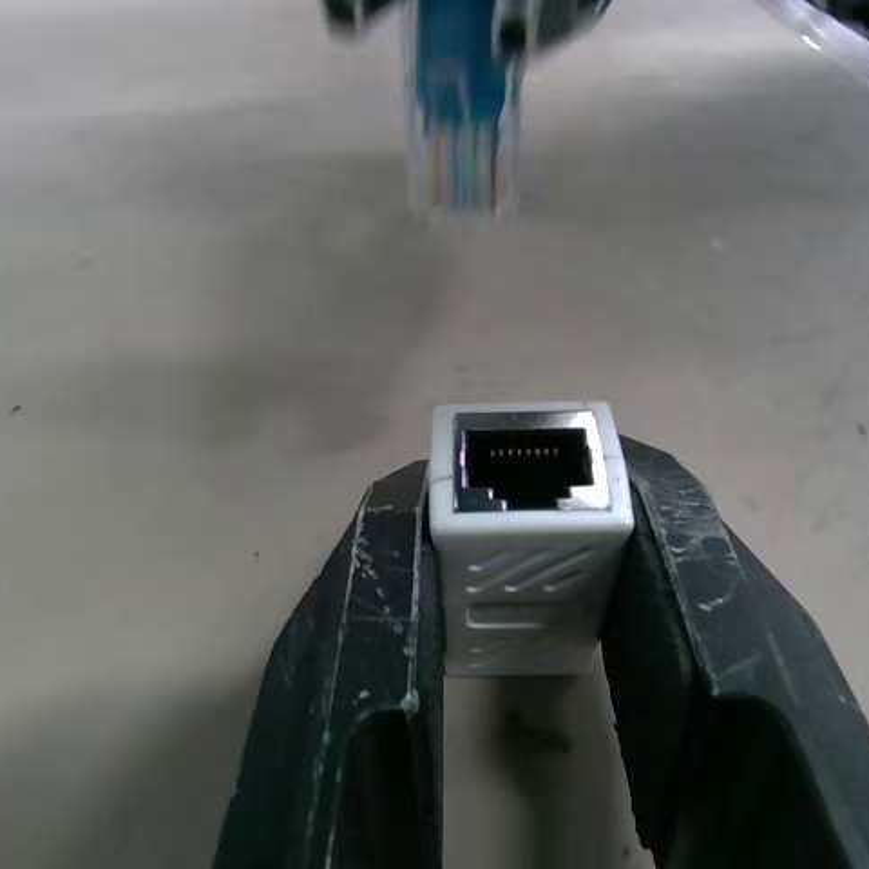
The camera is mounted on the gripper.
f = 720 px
Estimate the physical length of the white coupler @ [522, 529] from the picture. Report lengths in millimeters.
34 millimeters
Is the white coupler @ [522, 529]'s width under 32 millimeters? True or false?
true
